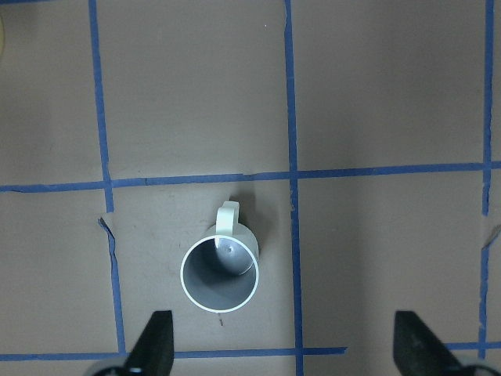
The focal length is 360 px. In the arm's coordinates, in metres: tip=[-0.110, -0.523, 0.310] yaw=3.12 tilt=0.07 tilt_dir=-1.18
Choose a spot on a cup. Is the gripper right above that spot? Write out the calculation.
Cup: at (220, 269)
Going straight down, the gripper lands at: (271, 222)
Gap right in the picture ~ -0.068 m
Gap up in the picture ~ -0.060 m
Picture right, in the arm's axes = (cos(yaw), sin(yaw)) = (cos(3.12), sin(3.12)) = (-1.000, 0.022)
Picture up, in the arm's axes = (-sin(yaw), cos(yaw)) = (-0.022, -1.000)
Move = gap right * picture right + gap up * picture up = -0.068 * (-1.000, 0.022) + (-0.060) * (-0.022, -1.000) = (0.069, 0.059) m
Goal = tip + move = (-0.110, -0.523) + (0.069, 0.059) = (-0.041, -0.464) m
Distance to move = sqrt(0.069**2 + 0.059**2) = 0.091 m
Lined up (within 0.02 m)? 0.091 >= 0.02, so no
